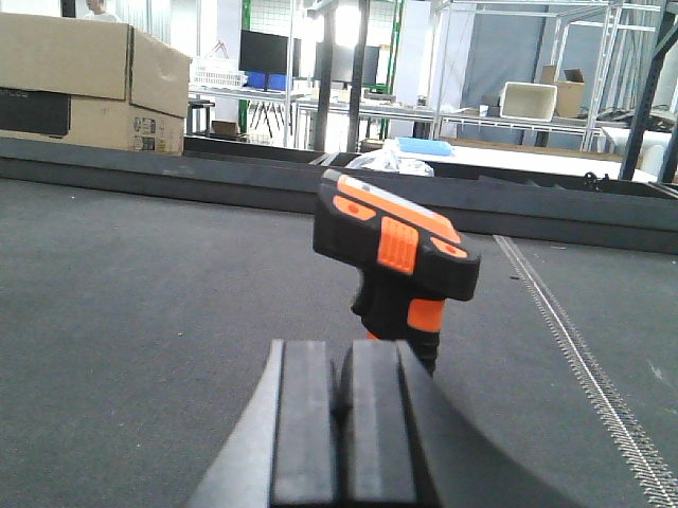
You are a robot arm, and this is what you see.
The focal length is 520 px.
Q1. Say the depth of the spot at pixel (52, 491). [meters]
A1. 0.306

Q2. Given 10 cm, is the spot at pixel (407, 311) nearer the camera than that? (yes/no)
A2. No.

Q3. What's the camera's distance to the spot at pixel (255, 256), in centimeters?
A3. 70.6

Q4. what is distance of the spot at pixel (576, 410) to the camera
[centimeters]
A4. 42.6

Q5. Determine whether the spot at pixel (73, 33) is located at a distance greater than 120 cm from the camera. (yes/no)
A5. No.

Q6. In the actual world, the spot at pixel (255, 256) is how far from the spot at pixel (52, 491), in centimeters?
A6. 42.2

